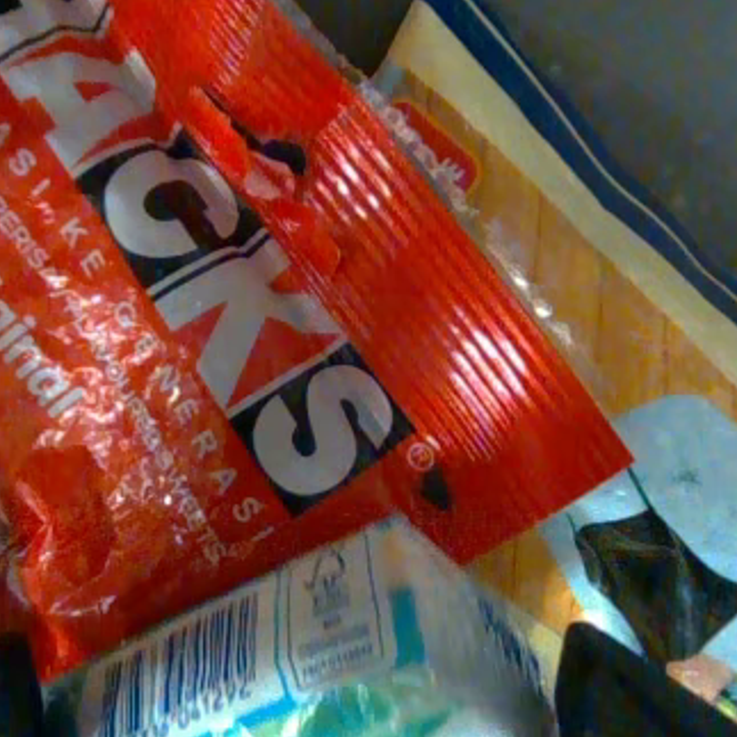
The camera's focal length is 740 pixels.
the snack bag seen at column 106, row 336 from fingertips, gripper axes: left: 2.5 cm, up: 3.7 cm, forward: 2.2 cm
